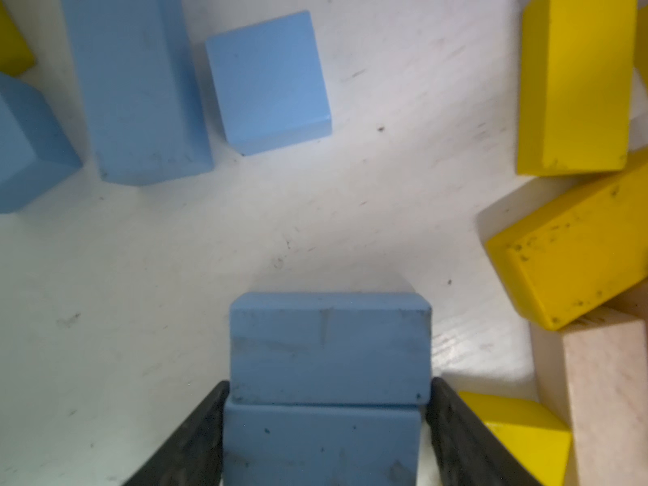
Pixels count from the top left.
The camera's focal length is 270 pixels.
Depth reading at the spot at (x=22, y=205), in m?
Somewhere near 0.094m.
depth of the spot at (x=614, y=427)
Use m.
Around 0.080m.
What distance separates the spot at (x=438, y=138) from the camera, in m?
I'd estimate 0.088m.
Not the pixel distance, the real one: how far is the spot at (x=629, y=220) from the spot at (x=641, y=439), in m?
Around 0.062m, point to point.
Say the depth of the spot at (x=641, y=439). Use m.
It's about 0.080m away.
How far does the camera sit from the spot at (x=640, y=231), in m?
Approximately 0.076m.
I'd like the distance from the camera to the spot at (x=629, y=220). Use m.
0.076m from the camera.
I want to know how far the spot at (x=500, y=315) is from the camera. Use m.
About 0.092m from the camera.
